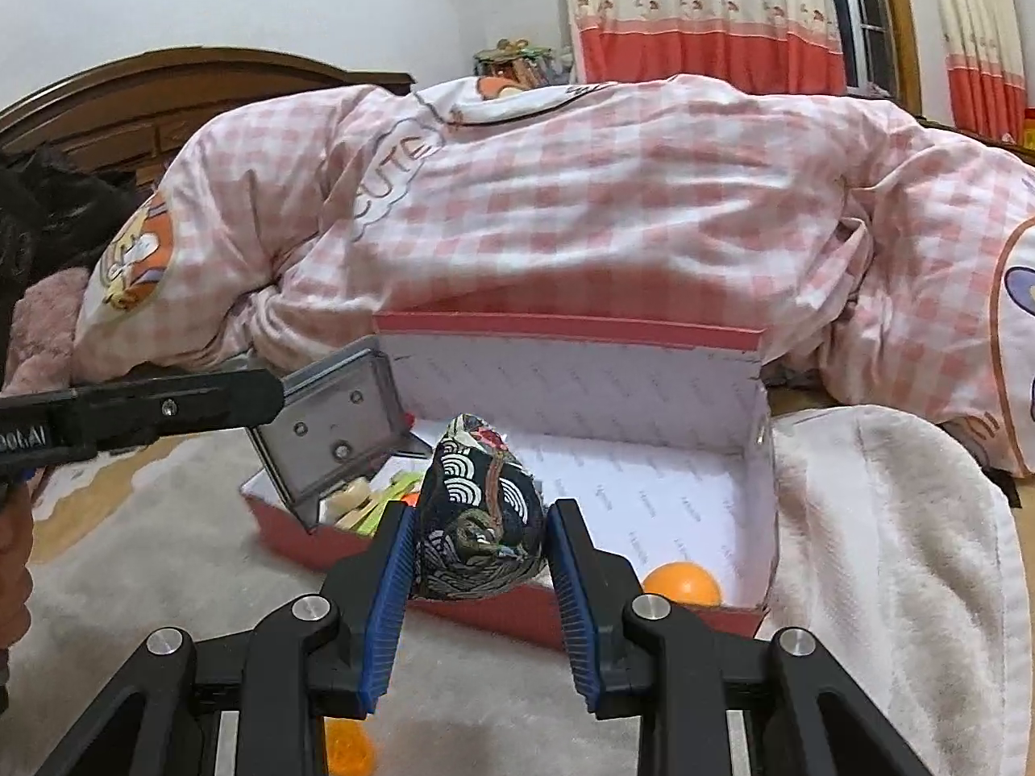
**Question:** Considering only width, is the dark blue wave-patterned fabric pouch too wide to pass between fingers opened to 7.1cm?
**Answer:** no

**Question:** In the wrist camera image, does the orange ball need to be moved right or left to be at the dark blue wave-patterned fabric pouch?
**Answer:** left

